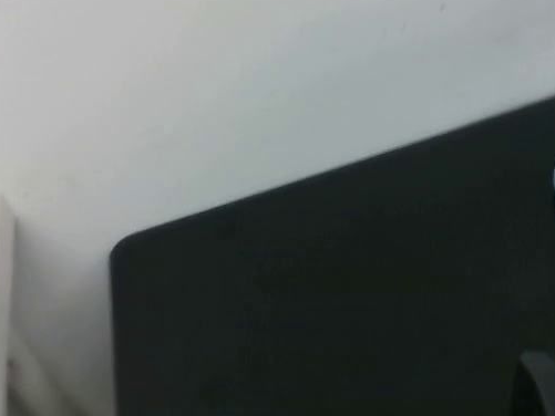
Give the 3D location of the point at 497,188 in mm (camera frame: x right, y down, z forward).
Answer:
(215, -19, 651)

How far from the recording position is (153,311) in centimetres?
62.0

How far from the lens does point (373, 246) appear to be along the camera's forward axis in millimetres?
626

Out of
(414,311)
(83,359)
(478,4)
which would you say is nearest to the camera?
(414,311)

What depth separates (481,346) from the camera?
1.693 feet

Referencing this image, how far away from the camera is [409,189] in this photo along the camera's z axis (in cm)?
67.8

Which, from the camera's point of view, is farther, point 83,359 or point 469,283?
point 83,359

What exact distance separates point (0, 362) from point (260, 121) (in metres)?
0.320

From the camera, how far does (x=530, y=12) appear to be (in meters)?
0.684

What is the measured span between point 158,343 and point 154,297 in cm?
5.8

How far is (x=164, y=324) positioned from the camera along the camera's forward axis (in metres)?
0.605

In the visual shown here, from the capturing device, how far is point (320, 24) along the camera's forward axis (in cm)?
63.2

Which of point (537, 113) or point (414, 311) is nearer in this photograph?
point (414, 311)

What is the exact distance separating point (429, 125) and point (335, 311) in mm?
268

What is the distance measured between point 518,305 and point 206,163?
1.090 ft

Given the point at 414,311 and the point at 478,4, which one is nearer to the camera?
the point at 414,311

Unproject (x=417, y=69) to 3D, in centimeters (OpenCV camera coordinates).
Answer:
(14.3, -14.2, 68.9)

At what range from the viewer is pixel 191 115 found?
654 mm

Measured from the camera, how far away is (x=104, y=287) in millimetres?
753

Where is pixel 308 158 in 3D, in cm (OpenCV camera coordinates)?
(3.3, -5.3, 72.1)

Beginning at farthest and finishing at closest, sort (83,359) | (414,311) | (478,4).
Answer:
1. (83,359)
2. (478,4)
3. (414,311)

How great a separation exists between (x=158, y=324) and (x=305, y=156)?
23.7cm

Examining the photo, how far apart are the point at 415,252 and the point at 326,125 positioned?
0.572ft
